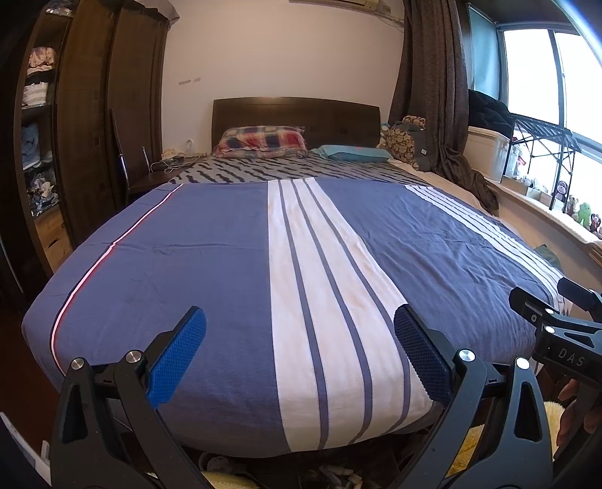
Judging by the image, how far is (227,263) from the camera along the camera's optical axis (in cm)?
40.6

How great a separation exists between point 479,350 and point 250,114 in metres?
2.04

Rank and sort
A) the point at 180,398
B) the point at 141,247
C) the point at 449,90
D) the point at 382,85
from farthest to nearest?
the point at 382,85
the point at 449,90
the point at 141,247
the point at 180,398

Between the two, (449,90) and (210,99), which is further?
(210,99)

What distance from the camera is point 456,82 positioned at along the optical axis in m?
1.00

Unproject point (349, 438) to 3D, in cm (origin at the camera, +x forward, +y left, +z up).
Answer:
(22.4, -6.4, -26.3)

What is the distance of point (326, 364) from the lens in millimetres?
235

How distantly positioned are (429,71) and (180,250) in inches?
76.70

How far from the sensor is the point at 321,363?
236 mm

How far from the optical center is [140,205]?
65.3 centimetres

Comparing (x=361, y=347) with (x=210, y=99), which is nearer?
(x=361, y=347)

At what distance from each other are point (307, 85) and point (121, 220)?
5.996 feet

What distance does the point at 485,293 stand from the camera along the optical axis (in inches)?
12.77

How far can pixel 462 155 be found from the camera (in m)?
1.19

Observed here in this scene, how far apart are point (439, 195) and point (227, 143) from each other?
1.38 m

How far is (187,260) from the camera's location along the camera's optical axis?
40.5 cm

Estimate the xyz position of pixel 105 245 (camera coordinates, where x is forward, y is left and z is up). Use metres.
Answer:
(0.413, 0.476, -0.006)
